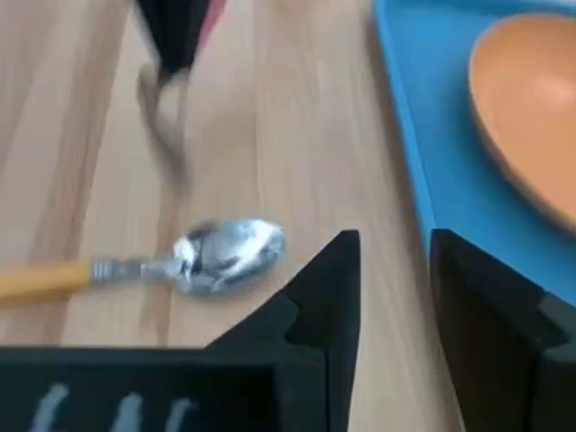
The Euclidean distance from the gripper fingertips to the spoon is 156 mm.
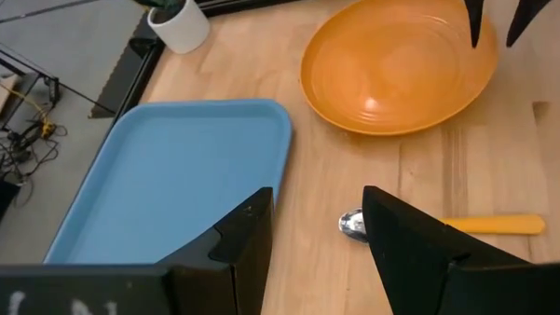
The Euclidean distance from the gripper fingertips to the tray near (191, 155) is 410 mm.
